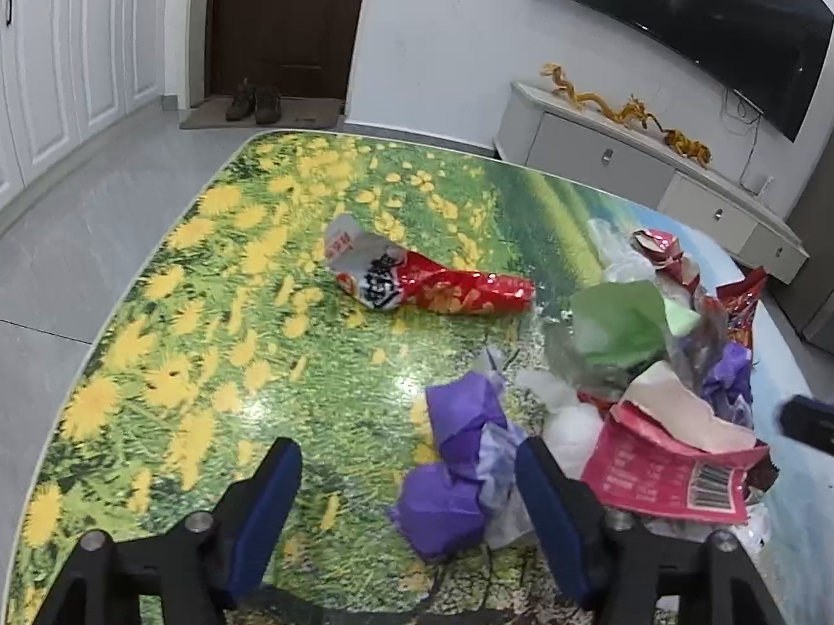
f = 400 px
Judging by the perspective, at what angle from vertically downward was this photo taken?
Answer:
46 degrees.
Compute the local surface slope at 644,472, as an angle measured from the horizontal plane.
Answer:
43 degrees.
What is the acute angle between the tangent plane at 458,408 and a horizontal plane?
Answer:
38 degrees.
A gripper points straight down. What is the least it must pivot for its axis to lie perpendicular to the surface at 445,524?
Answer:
51 degrees.
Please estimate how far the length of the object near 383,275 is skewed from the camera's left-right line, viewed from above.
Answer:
3 degrees.
